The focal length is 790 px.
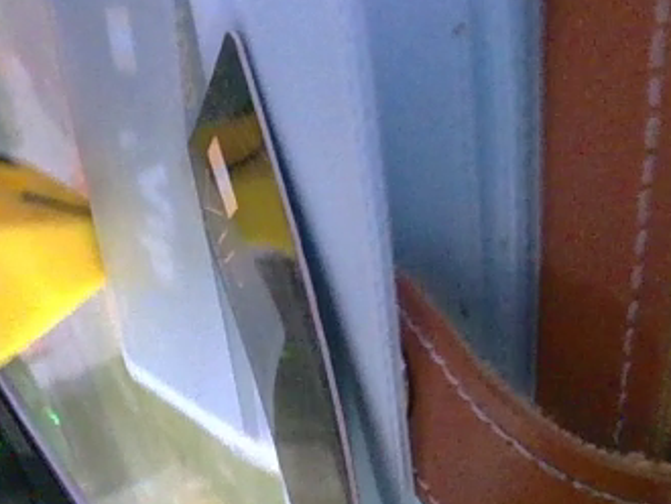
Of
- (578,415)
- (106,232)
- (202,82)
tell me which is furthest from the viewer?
(106,232)

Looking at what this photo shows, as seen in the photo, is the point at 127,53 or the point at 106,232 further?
the point at 106,232

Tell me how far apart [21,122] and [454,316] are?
20.2cm

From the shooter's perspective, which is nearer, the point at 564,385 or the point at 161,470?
the point at 564,385

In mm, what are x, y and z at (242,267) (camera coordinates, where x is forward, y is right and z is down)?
(116, -13, 2)

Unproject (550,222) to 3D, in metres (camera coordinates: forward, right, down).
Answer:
(0.079, 0.022, -0.003)

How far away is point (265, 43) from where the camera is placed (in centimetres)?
9.1

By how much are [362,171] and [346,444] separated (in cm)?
3.4

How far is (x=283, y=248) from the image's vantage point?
9.9 centimetres

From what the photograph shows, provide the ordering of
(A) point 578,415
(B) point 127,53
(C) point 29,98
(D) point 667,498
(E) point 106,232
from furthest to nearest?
(C) point 29,98
(E) point 106,232
(B) point 127,53
(A) point 578,415
(D) point 667,498

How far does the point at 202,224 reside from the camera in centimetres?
13.5

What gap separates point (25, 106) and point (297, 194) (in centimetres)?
17.5

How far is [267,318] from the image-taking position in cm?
10.9

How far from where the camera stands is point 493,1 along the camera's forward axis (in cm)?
7.4

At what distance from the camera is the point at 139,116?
146mm

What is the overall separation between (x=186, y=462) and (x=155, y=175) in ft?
0.333

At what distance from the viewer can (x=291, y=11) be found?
0.276 feet

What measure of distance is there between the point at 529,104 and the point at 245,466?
0.430ft

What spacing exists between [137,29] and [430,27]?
76mm

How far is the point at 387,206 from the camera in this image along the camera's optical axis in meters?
0.080

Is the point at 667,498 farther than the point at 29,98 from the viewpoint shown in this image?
No

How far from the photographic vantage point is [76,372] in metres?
0.286

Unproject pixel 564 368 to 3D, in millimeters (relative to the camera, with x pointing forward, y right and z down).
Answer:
(81, 24, 12)
